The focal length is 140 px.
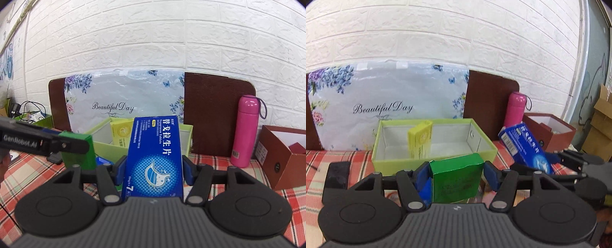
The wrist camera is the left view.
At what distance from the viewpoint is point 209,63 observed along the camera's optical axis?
0.360 metres

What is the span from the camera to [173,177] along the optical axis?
4.36 inches

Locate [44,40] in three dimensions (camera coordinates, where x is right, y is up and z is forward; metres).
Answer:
(-0.592, 0.452, 0.499)

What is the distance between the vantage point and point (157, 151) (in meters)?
0.130

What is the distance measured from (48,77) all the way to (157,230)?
80.3 cm

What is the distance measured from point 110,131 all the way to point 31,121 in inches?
20.07

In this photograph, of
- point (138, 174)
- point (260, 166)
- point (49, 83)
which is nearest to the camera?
point (138, 174)

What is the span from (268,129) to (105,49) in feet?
1.996

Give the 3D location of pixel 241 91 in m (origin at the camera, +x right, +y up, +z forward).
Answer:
(0.248, 0.089, 0.339)

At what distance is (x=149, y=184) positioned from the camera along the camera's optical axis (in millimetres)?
108

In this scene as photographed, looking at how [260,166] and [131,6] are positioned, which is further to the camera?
[131,6]

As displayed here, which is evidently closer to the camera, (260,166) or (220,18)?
(220,18)

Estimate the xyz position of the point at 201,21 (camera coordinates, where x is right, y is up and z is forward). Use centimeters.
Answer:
(14.0, 29.9, 31.8)

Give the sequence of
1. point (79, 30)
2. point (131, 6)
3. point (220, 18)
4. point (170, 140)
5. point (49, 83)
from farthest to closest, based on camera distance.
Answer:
1. point (49, 83)
2. point (79, 30)
3. point (131, 6)
4. point (220, 18)
5. point (170, 140)

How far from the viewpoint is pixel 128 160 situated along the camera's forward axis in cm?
12.7

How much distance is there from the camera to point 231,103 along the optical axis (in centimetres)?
35.8

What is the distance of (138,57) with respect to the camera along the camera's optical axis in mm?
414

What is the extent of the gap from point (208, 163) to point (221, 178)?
32.0 centimetres

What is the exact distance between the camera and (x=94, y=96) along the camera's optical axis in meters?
0.479

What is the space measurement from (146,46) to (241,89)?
31.0 cm

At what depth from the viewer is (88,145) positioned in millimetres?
154

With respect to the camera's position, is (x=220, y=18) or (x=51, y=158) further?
(x=51, y=158)

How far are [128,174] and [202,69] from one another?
14.27 inches
